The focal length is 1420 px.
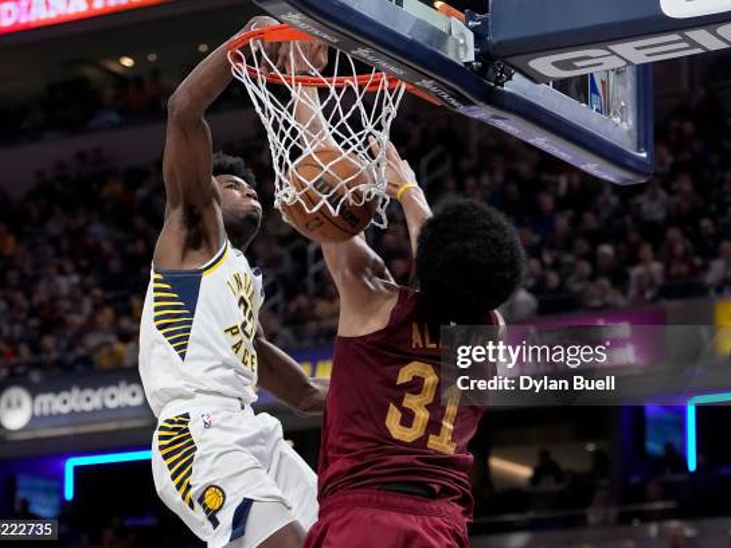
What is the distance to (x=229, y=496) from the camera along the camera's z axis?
4.22 meters

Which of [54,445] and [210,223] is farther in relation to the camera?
[54,445]

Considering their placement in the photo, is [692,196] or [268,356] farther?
[692,196]

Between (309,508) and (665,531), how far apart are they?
678 centimetres

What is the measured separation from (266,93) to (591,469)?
959 centimetres

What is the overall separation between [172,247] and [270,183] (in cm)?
1169

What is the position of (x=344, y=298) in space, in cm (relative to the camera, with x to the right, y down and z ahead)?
(-6, 7, 385)

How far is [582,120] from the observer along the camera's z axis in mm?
4429

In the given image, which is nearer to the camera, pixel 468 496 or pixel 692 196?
pixel 468 496

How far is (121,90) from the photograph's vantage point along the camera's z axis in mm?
20378

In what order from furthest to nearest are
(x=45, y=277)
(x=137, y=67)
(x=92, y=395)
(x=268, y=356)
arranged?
(x=137, y=67) > (x=45, y=277) > (x=92, y=395) > (x=268, y=356)

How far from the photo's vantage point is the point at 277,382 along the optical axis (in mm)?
5071

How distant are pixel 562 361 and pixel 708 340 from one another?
17.7 feet

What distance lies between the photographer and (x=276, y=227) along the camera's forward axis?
50.3ft

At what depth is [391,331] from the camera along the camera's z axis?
378 centimetres

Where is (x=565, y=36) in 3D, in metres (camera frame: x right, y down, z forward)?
(0.54, -0.64, 3.85)

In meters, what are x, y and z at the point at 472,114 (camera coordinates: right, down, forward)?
(0.31, -0.47, 4.16)

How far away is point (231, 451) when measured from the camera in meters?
4.30

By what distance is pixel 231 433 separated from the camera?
4.34 m

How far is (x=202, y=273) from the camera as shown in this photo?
449cm

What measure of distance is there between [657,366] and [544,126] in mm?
7342

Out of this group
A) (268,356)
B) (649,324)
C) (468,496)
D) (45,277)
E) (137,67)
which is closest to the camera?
(468,496)

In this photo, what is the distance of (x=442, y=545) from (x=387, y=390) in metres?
0.43
